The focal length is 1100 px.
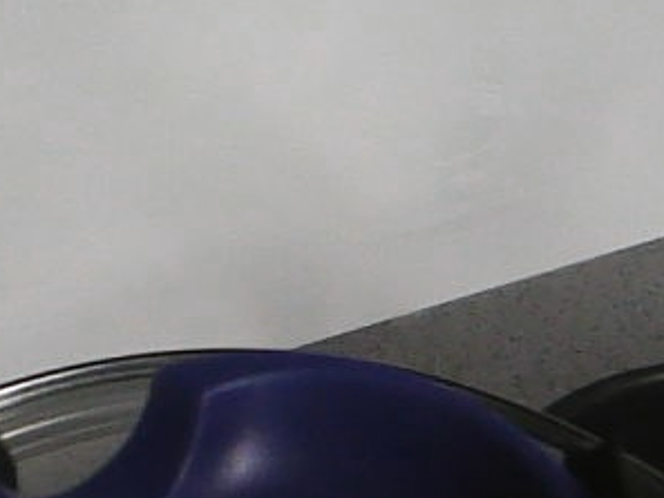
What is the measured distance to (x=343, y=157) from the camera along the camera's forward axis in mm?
433

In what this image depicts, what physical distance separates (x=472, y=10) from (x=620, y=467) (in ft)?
1.088

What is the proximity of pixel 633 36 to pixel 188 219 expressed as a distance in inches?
8.19

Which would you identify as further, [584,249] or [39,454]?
[584,249]

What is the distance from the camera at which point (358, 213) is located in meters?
0.456

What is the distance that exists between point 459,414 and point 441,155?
345 millimetres

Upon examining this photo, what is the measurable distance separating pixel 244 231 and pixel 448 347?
119mm

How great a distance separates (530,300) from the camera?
0.526m

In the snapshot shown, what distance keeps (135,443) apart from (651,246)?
48.0 cm

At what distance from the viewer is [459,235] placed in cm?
49.8

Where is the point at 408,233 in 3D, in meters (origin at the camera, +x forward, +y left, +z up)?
(0.479, -0.033, 0.007)

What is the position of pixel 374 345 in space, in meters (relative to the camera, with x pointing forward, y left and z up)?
(0.492, -0.019, -0.043)

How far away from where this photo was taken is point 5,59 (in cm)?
33.7

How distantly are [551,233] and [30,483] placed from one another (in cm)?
39.5

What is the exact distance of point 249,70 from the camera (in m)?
0.385

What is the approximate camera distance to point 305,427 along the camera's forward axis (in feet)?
0.402

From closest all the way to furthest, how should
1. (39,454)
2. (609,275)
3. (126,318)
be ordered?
(39,454) < (126,318) < (609,275)

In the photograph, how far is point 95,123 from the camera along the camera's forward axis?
0.367 meters

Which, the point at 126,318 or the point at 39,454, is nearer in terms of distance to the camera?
the point at 39,454

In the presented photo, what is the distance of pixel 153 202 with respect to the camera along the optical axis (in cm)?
39.9

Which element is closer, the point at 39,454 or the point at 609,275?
the point at 39,454

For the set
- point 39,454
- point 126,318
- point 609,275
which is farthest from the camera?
point 609,275

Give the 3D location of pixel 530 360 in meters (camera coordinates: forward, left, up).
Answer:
(0.494, -0.088, -0.049)
